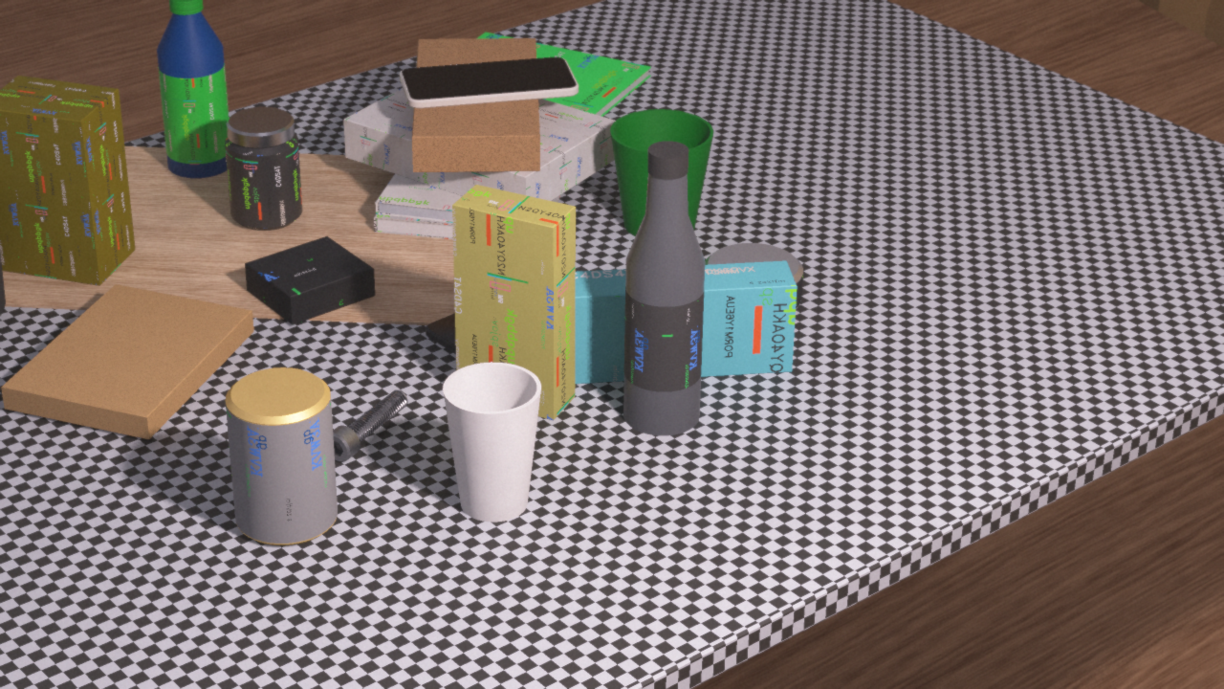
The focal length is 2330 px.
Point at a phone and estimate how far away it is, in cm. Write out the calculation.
Position in the image: (488, 82)
Edges: (403, 89), (573, 76)
Apparent span = √((573 − 403)² + (89 − 76)²) = 170 px
Actual span ≈ 15.5 cm
Distance from the camera = focal length × actual span / apparent span = 2330 × 15.5 / 170 = 212.4 cm
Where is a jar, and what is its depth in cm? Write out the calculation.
Position in the image: (263, 168)
Edges: (258, 108), (268, 230)
Apparent span = √((268 − 258)² + (230 − 108)²) = 122 px
Actual span ≈ 10.9 cm
Distance from the camera = focal length × actual span / apparent span = 2330 × 10.9 / 122 = 208.2 cm
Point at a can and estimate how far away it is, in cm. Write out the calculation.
Position in the image: (282, 455)
Edges: (275, 367), (290, 545)
Apparent span = √((290 − 275)² + (545 − 367)²) = 179 px
Actual span ≈ 12.7 cm
Distance from the camera = focal length × actual span / apparent span = 2330 × 12.7 / 179 = 165.3 cm
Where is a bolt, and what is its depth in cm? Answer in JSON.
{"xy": [366, 425], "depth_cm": 178.3}
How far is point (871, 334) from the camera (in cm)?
194.5
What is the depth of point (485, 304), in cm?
179.8
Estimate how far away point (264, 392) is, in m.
1.646
